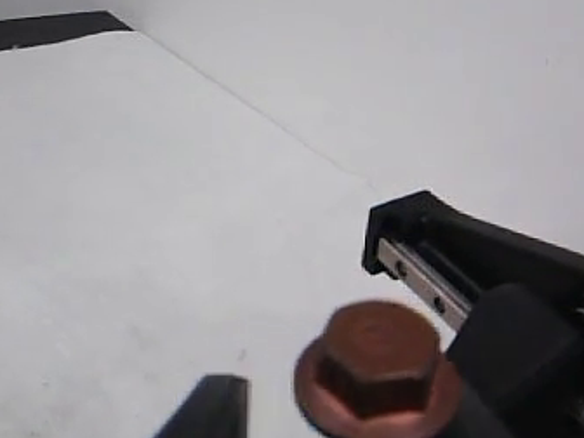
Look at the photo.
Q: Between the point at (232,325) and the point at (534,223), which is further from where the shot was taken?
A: The point at (534,223).
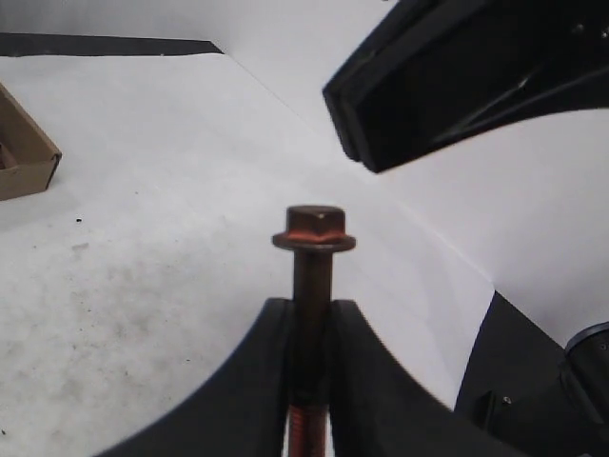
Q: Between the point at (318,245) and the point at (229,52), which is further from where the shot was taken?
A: The point at (229,52).
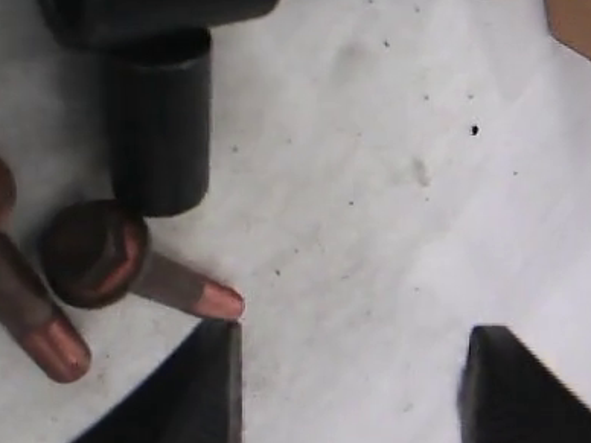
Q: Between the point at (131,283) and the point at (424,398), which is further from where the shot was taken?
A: The point at (424,398).
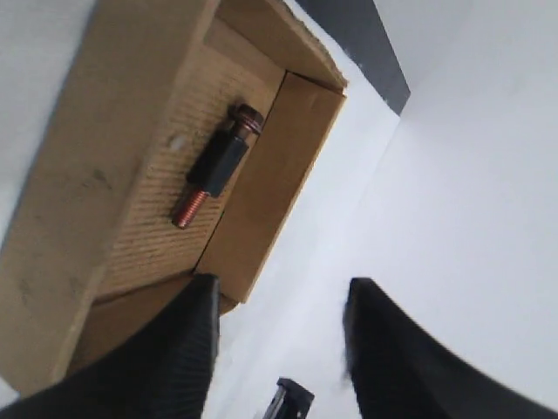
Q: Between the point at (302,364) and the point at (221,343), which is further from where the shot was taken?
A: The point at (302,364).
